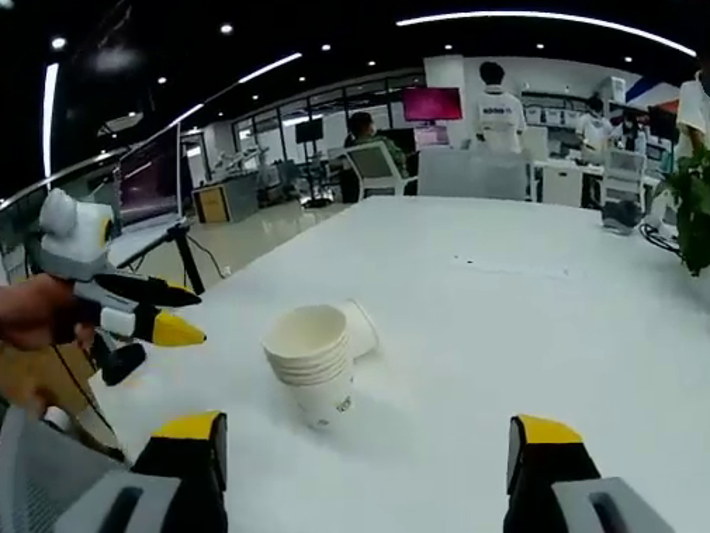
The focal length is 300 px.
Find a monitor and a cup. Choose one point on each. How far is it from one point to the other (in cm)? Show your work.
Monitor: pixel (422, 103), depth ≈ 250.3 cm
Cup: pixel (359, 325), depth ≈ 33.7 cm
Gap across the image ≈ 182.8 cm
Depth gap = 250.3 - 33.7 = 216.6 cm
Distance = √(gap across the image² + depth gap²) = √(182.8² + 216.6²) = 283.4 cm
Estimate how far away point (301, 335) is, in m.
0.258
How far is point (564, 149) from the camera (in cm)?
350.8
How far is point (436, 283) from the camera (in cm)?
51.8
